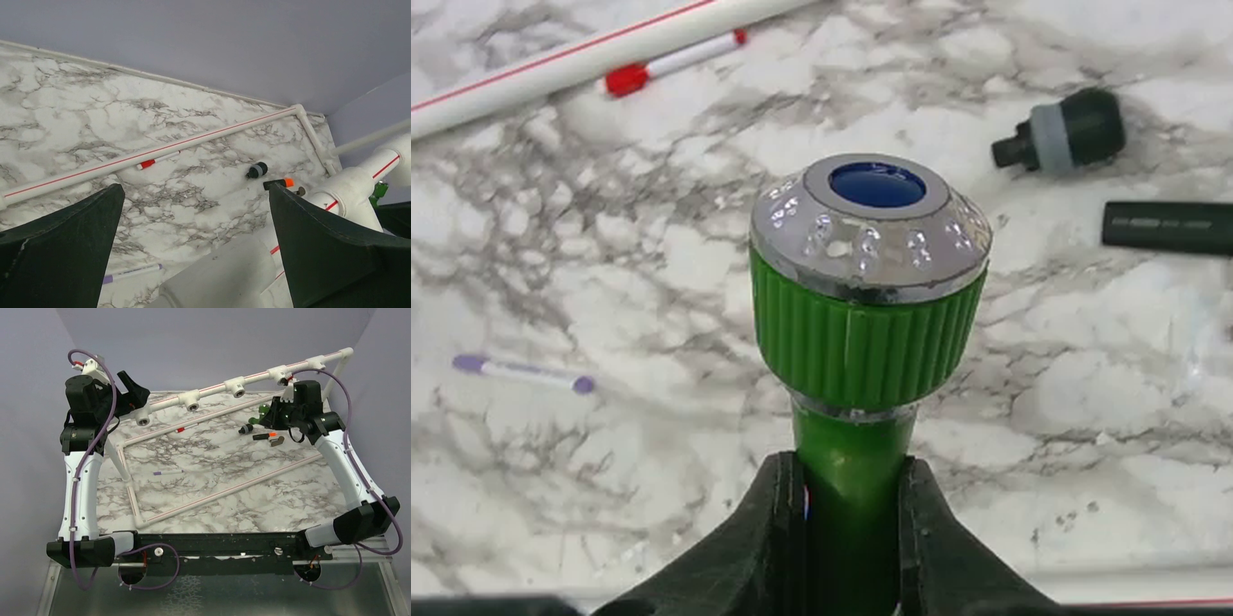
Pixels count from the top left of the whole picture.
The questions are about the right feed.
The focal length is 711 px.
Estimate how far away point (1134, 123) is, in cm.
37.9
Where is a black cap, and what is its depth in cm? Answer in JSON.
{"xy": [1064, 132], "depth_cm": 35.7}
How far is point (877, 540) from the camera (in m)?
0.130
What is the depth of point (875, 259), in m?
0.099
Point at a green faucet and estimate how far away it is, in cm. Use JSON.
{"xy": [867, 304], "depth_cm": 10.0}
